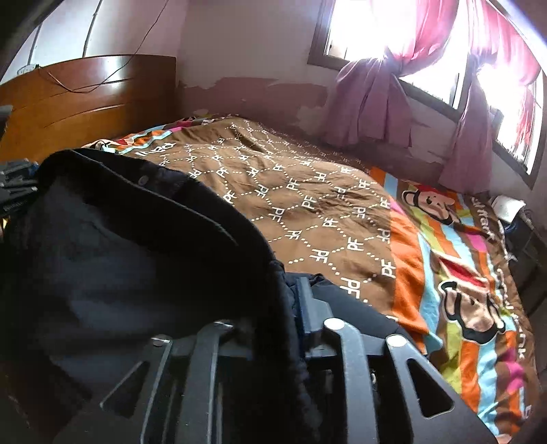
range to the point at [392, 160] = 37.0 inches.
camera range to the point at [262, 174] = 19.2 inches.
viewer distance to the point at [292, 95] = 38.4 inches.
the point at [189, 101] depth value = 45.3 inches.
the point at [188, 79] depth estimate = 41.6 inches.
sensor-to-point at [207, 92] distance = 42.8 inches.
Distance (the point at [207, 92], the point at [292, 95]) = 22.0 inches.
